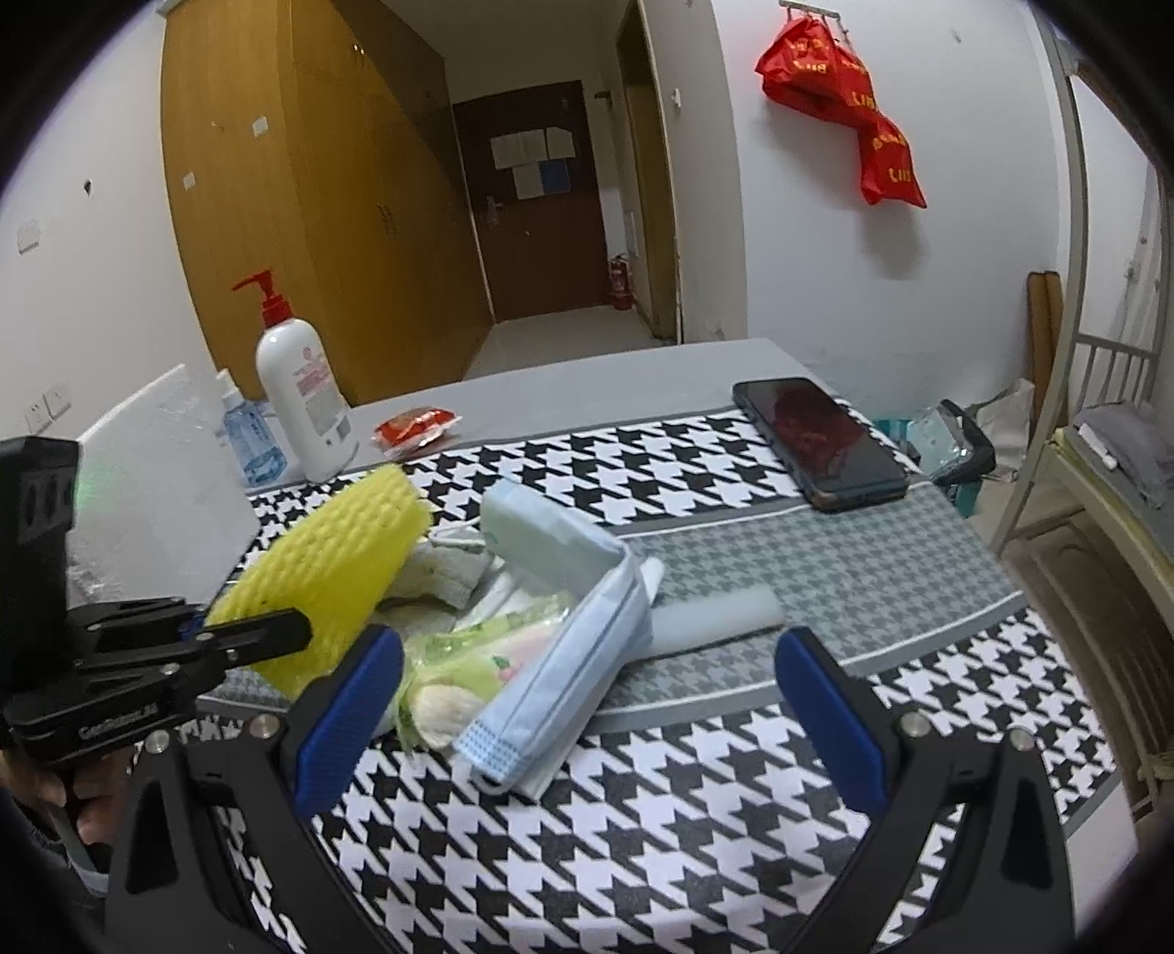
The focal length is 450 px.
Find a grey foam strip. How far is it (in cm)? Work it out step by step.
Pixel: (712, 621)
Endpoints: (702, 596), (713, 645)
Size in pixels = √((713 − 702)² + (645 − 596)²) = 50 px
True size ≈ 2.2 cm
Depth = focal length × true size / size in pixels = 450 × 2.2 / 50 = 19.8 cm
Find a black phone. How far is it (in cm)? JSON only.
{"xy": [822, 441], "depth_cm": 27.8}
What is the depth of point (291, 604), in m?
0.154
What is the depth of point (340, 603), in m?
0.167
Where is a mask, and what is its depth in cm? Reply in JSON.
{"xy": [566, 661], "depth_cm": 13.7}
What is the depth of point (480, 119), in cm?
255.0
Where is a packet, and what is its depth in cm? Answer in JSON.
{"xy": [485, 654], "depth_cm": 15.6}
